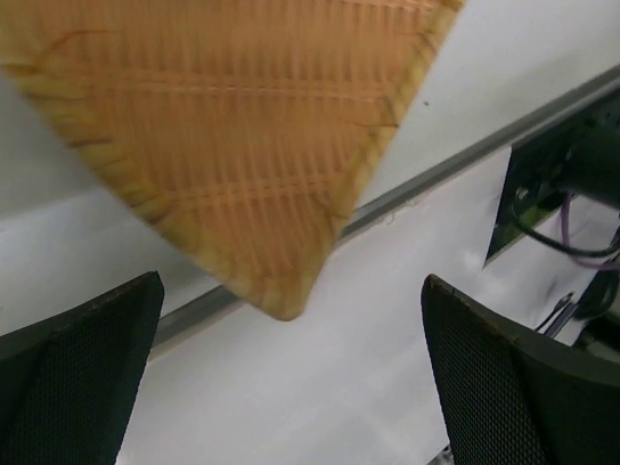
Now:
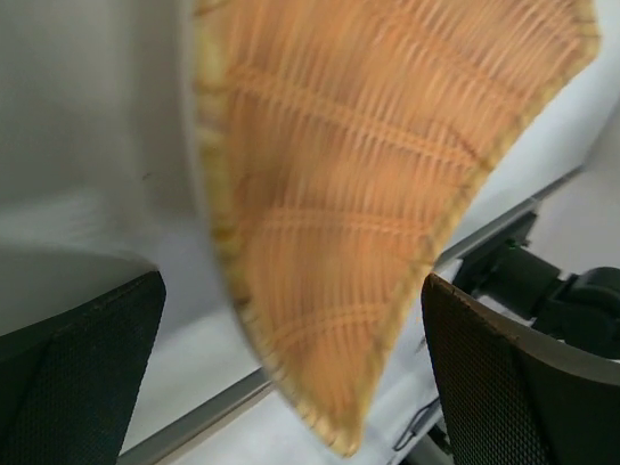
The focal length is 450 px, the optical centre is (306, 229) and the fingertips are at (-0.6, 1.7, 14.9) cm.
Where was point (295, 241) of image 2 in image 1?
[194, 109]
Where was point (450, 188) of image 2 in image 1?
[408, 38]
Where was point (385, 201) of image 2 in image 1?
[323, 63]
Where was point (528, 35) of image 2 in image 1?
out of view
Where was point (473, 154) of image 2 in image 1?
out of view
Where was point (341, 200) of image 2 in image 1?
[256, 65]
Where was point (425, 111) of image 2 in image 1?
out of view
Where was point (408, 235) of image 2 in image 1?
[362, 98]
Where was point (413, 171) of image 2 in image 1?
[353, 25]
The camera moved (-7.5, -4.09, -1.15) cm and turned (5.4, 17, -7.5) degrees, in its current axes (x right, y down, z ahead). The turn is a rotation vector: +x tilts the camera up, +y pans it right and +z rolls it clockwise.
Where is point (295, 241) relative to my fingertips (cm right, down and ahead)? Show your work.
In image 1: (194, 109)
Lens distortion: small
Without the rotation = (194, 109) rotated by (-5.4, -17, 7.5) degrees = (58, 118)
Disparity in x = 58 − 295 = -237 px
Pixels from centre = 58 − 306 = -248 px
Depth = (focal length × move right − pixels from centre × move ahead) ÷ disparity = (450 × (-7.5) − (-248) × (-1.15)) ÷ (-237) = (-3375 − 285.2) ÷ (-237) = -3660.2 ÷ (-237) = 15.4 cm
Right of the camera = (x − centre x) × depth ÷ focal length = (295 − 306) × 15.4 ÷ 450 = -0.4 cm
Down from the camera = (y − centre y) × depth ÷ focal length = (241 − 229) × 15.4 ÷ 450 = 0.4 cm
From the fingertips = (right, down, depth) − fingertips = (-0.4, 0.4, 15.4) − (-0.6, 1.7, 14.9) = (0.2, -1.3, 0.5) cm
Would closing now pinch that exact spot? maybe
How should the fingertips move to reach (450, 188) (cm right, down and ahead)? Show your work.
In image 1: (408, 38)
Lens distortion: small
Without the rotation = (408, 38) rotated by (-5.4, -17, 7.5) degrees = (292, 96)
Disparity in x = 292 − 450 = -158 px
Pixels from centre = 292 − 306 = -14 px
Depth = (focal length × move right − pixels from centre × move ahead) ÷ disparity = (450 × (-7.5) − (-14) × (-1.15)) ÷ (-158) = (-3375 − 16.1) ÷ (-158) = -3391.1 ÷ (-158) = 21.5 cm
Right of the camera = (x − centre x) × depth ÷ focal length = (450 − 306) × 21.5 ÷ 450 = 6.9 cm
Down from the camera = (y − centre y) × depth ÷ focal length = (188 − 229) × 21.5 ÷ 450 = -2.0 cm
From the fingertips = (right, down, depth) − fingertips = (6.9, -2.0, 21.5) − (-0.6, 1.7, 14.9) = (7.5, -3.7, 6.6) cm
Would closing now pinch that exact spot? no
